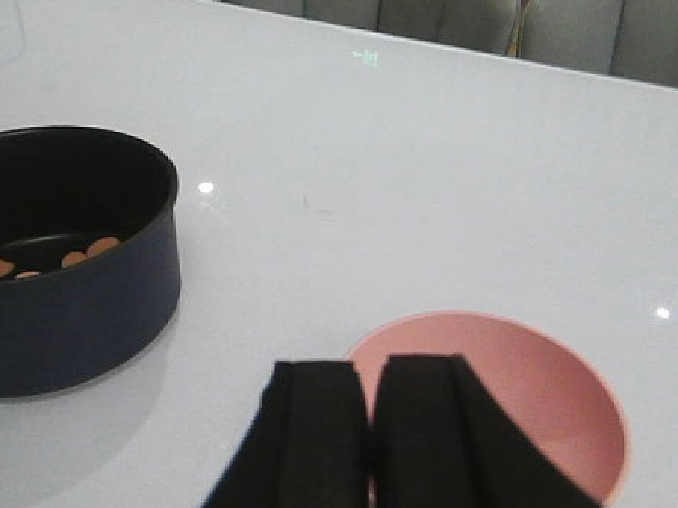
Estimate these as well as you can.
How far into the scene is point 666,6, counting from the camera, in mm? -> 1003
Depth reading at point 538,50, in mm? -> 1010
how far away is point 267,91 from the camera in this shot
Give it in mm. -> 765
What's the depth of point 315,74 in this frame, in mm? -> 801
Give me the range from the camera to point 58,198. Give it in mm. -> 519
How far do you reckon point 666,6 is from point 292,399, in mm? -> 1073
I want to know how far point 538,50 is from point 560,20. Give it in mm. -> 49
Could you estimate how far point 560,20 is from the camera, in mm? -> 998
